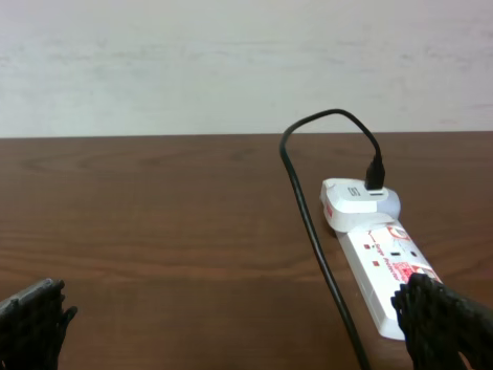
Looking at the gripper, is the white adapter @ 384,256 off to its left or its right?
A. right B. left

A

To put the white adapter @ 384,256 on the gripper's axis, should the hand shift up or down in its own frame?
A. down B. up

A

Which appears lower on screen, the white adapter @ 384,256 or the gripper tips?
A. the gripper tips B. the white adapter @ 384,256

A

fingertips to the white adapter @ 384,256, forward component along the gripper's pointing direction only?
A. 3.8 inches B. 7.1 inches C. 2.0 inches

B

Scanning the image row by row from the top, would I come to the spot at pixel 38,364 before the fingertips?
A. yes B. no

B

